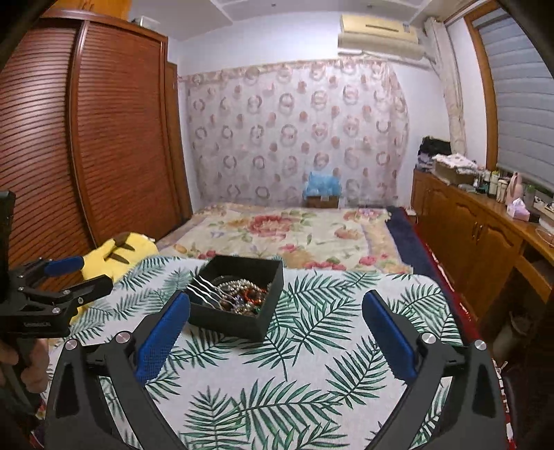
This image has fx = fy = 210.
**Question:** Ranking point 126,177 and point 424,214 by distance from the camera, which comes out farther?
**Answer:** Point 424,214

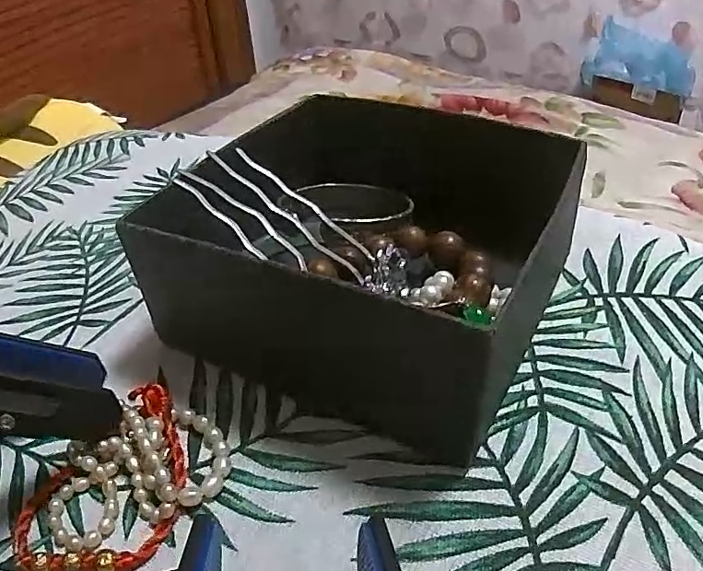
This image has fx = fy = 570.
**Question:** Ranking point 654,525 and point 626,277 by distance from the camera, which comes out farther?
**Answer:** Point 626,277

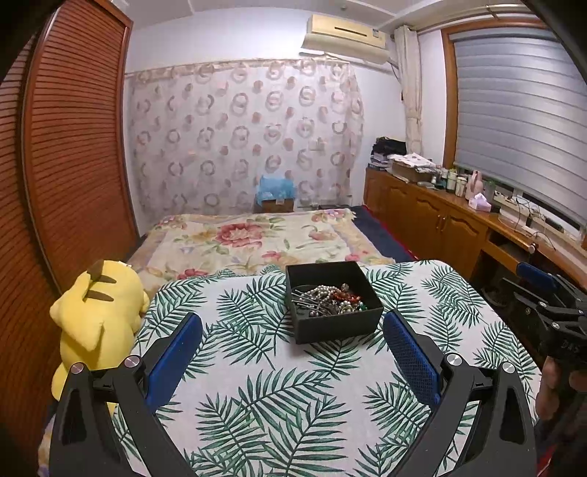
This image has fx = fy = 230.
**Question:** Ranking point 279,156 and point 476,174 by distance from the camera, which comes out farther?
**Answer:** Point 279,156

